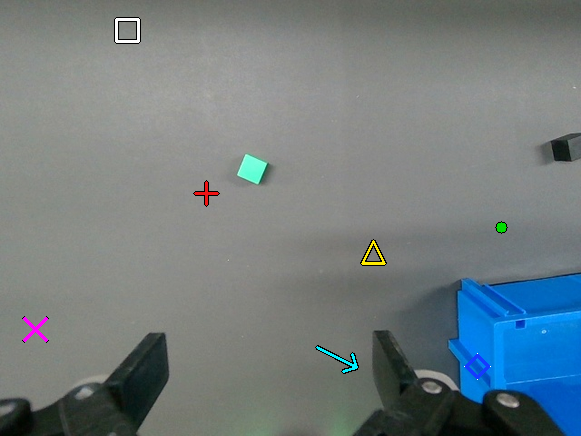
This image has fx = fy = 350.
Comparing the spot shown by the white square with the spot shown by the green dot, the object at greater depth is the spot shown by the green dot.
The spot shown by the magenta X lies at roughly 60cm from the camera.
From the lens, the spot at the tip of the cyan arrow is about 64cm away.
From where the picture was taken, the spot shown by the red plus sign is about 57cm away.
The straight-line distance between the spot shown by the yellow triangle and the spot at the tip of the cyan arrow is 22cm.
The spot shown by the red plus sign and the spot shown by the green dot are 50cm apart.
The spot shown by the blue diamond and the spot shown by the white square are 74cm apart.
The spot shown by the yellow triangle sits 59cm from the camera.
